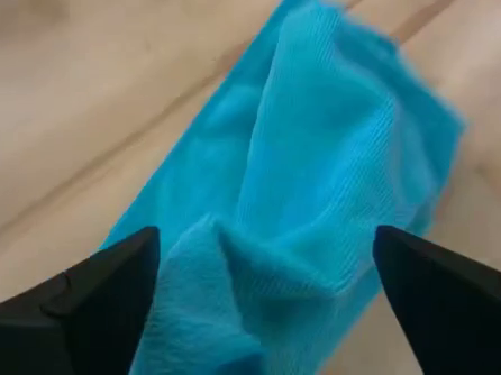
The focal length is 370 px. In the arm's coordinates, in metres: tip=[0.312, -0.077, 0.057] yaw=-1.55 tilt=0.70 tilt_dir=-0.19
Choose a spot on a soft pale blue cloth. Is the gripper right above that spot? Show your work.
Soft pale blue cloth: at (307, 162)
Where the gripper would land: (258, 247)
Error right in the picture ≈ 0.028 m
Error up in the picture ≈ 0.040 m
Picture right, in the arm's axes = (cos(yaw), sin(yaw)) = (cos(-1.55), sin(-1.55)) = (0.021, -1.000)
Picture up, in the arm's axes = (-sin(yaw), cos(yaw)) = (1.000, 0.021)
Move = error right * picture right + error up * picture up = 0.028 * (0.021, -1.000) + 0.040 * (1.000, 0.021) = (0.041, -0.027) m
New position = tip + move = (0.312, -0.077) + (0.041, -0.027) = (0.353, -0.104) m
Distance to move = sqrt(0.041^2 + (-0.027)^2) = 0.049 m
Lined up (within 0.02 m)? 0.049 >= 0.02, so no
